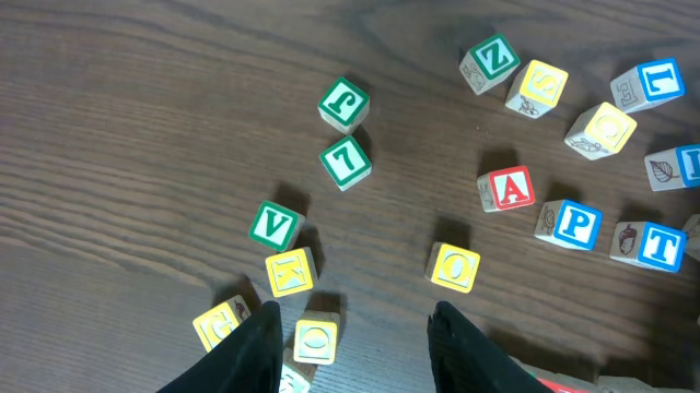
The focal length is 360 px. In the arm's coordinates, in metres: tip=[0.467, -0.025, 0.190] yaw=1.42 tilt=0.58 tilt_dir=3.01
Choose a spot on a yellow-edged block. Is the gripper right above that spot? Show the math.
Yellow-edged block: pixel (292, 276)
Going straight down, the gripper lands at: (353, 268)
Gap right in the image ≈ -0.044 m
Gap up in the image ≈ -0.005 m
Image right, in the arm's axes = (cos(yaw), sin(yaw)) = (cos(1.42), sin(1.42)) = (0.150, 0.989)
Image up, in the arm's axes = (-sin(yaw), cos(yaw)) = (-0.989, 0.150)
Move = gap right · image right + gap up · image up = -0.044 · (0.150, 0.989) + (-0.005) · (-0.989, 0.150) = (-0.002, -0.044) m
New position = tip + move = (0.467, -0.025) + (-0.002, -0.044) = (0.465, -0.069) m
Length of the move = √((-0.002)² + (-0.044)²) = 0.044 m
Lined up (within 0.02 m)? 0.044 ≥ 0.02, so no
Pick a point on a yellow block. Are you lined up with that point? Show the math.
Yellow block: pixel (545, 78)
Going straight down, the gripper lands at: (353, 268)
Gap right in the image ≈ 0.145 m
Gap up in the image ≈ 0.148 m
Image right, in the arm's axes = (cos(yaw), sin(yaw)) = (cos(1.42), sin(1.42)) = (0.150, 0.989)
Image up, in the arm's axes = (-sin(yaw), cos(yaw)) = (-0.989, 0.150)
Move = gap right · image right + gap up · image up = 0.145 · (0.150, 0.989) + 0.148 · (-0.989, 0.150) = (-0.125, 0.166) m
New position = tip + move = (0.467, -0.025) + (-0.125, 0.166) = (0.342, 0.141) m
Length of the move = √((-0.125)² + 0.166²) = 0.208 m
Lined up (within 0.02 m)? 0.208 ≥ 0.02, so no
